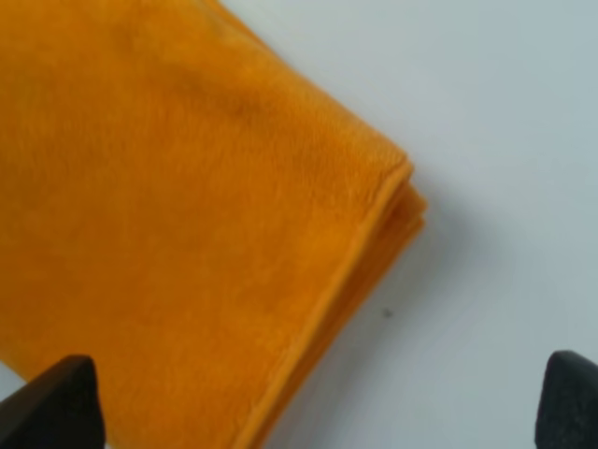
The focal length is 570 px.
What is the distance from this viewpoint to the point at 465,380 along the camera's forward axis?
0.813 ft

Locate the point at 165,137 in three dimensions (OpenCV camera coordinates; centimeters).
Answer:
(-5.8, -3.8, 24.7)

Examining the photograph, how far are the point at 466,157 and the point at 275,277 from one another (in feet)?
0.339

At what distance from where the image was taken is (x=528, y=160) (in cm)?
26.0

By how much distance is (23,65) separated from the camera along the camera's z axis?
24.9cm

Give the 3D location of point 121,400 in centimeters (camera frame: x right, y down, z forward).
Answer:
(-7.4, 7.2, 23.6)

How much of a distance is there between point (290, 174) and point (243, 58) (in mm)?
52

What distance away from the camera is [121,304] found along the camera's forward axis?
0.242m

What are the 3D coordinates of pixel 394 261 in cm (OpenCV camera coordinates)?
(4.2, 1.6, 25.3)

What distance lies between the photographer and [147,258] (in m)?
0.244

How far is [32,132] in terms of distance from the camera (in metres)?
0.247

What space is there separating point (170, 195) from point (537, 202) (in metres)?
0.163

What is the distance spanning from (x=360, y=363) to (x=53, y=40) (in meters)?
0.193

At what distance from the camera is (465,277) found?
253 mm

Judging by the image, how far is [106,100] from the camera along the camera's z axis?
9.77 inches

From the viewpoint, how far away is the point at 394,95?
265mm

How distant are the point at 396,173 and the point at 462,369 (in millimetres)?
93

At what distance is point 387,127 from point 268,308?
3.90 inches
